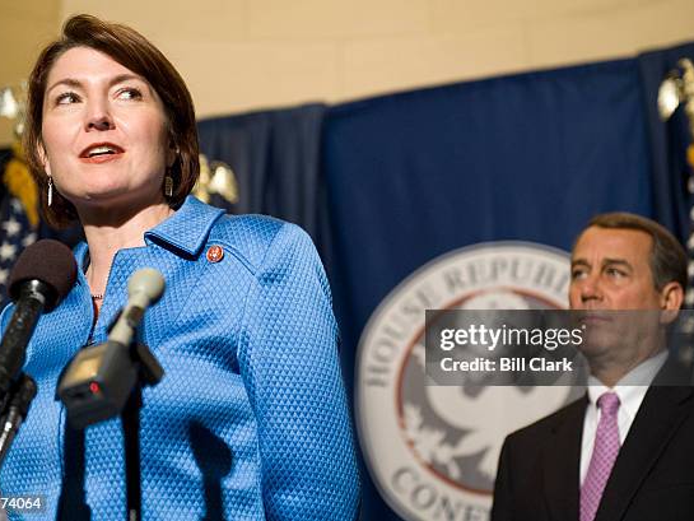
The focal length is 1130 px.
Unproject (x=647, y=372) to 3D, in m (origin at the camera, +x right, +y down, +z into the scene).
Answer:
(0.91, 0.34, 3.42)

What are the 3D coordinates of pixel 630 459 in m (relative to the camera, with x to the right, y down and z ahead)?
(0.77, 0.54, 3.05)

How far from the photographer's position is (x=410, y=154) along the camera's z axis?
15.3 ft

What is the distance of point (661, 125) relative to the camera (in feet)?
13.8

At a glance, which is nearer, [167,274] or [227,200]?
[167,274]

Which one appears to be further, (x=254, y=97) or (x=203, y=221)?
(x=254, y=97)

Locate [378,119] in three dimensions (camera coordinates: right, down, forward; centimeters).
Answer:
(13, -60, 477)

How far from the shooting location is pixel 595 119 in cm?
441

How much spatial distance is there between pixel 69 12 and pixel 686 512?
3828 millimetres

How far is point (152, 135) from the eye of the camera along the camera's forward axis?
169 centimetres

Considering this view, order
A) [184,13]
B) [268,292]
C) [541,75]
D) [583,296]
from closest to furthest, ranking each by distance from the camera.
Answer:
[268,292], [583,296], [541,75], [184,13]

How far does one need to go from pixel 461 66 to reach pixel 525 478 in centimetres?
232

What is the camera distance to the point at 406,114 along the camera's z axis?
186 inches

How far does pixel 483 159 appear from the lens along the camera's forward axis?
179 inches

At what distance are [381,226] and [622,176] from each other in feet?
3.21

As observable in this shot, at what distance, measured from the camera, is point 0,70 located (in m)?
5.26

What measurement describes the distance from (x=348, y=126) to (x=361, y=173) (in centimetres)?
23

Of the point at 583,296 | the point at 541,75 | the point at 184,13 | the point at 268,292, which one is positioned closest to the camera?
the point at 268,292

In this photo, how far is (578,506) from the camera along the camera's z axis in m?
3.13

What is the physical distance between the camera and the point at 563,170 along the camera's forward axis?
439 cm

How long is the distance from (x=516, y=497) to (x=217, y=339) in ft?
6.94

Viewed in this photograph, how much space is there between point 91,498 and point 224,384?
0.22 m

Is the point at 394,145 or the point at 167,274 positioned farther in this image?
the point at 394,145
